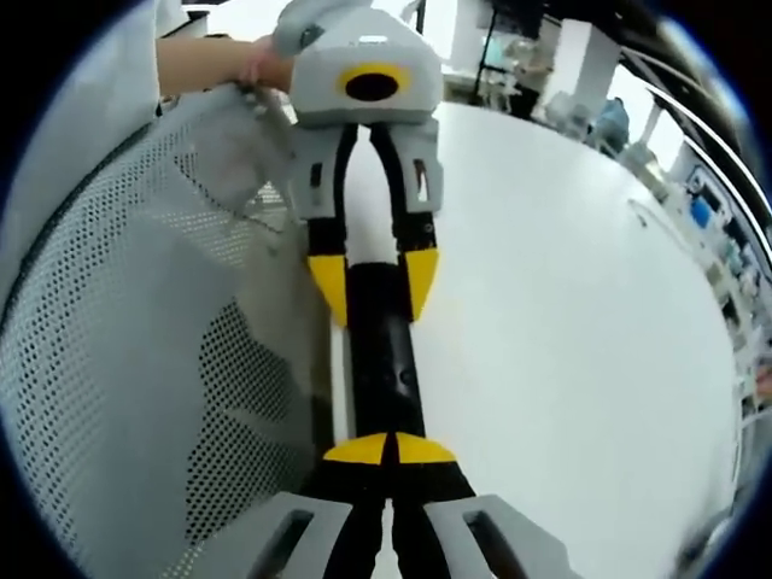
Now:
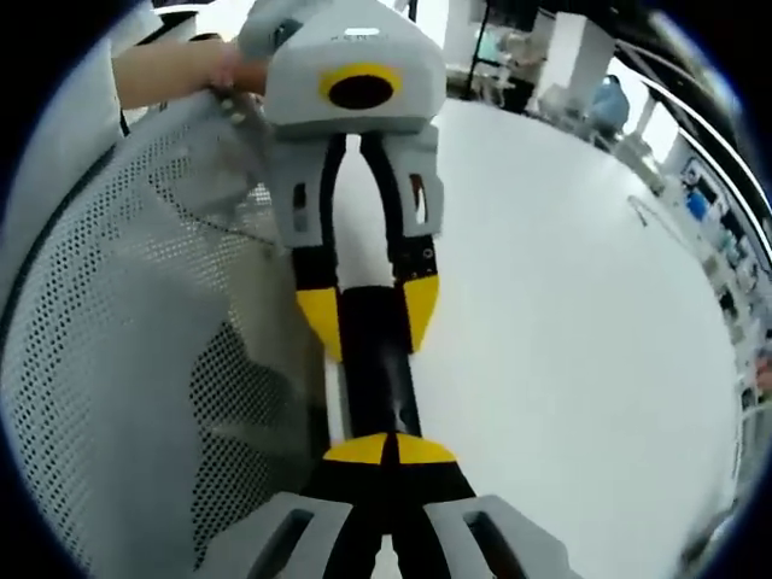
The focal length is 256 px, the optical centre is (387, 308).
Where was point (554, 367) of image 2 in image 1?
[552, 348]
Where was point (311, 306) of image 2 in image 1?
[321, 271]
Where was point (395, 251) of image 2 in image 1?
[398, 228]
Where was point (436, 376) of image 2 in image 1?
[436, 350]
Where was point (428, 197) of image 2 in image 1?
[430, 179]
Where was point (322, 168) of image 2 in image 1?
[336, 152]
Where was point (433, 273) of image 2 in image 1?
[433, 246]
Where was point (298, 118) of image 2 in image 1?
[319, 106]
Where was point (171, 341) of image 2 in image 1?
[183, 310]
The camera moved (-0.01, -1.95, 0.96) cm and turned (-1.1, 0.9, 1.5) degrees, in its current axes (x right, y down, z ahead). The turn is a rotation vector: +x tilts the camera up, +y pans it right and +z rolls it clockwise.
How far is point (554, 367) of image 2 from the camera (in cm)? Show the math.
Same point in image 1: (552, 348)
Lens distortion: too large to triangulate
Estimated depth ≈ 15.9 cm
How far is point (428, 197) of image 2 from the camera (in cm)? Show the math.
Same point in image 1: (430, 179)
Lens distortion: too large to triangulate
Estimated depth ≈ 12.2 cm
